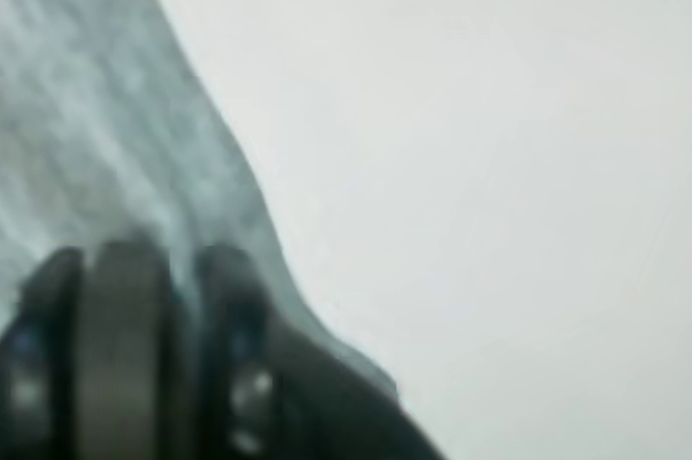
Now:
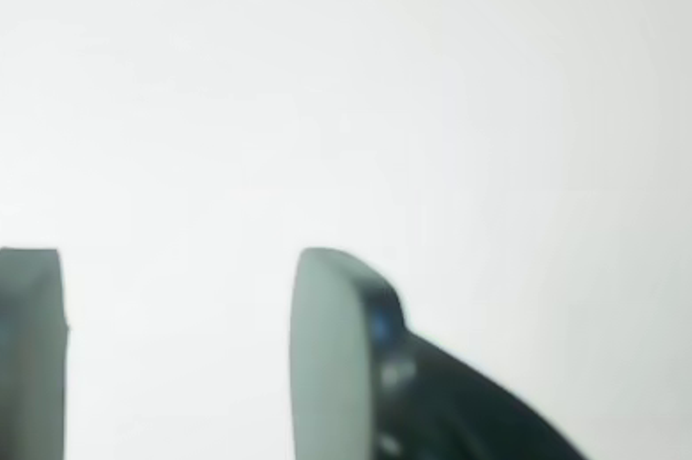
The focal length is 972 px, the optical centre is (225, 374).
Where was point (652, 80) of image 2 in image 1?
out of view
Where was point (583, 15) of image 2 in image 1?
out of view
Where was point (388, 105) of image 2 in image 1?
[312, 138]
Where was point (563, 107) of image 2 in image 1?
out of view
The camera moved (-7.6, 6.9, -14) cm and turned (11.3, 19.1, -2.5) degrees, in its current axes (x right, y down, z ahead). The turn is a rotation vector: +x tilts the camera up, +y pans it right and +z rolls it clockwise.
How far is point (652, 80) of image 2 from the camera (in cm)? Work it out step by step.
Match in image 1: out of view, so can't triangulate
Depth ≈ 29.8 cm
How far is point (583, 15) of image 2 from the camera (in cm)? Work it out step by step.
Match in image 1: out of view, so can't triangulate
Depth ≈ 29.6 cm
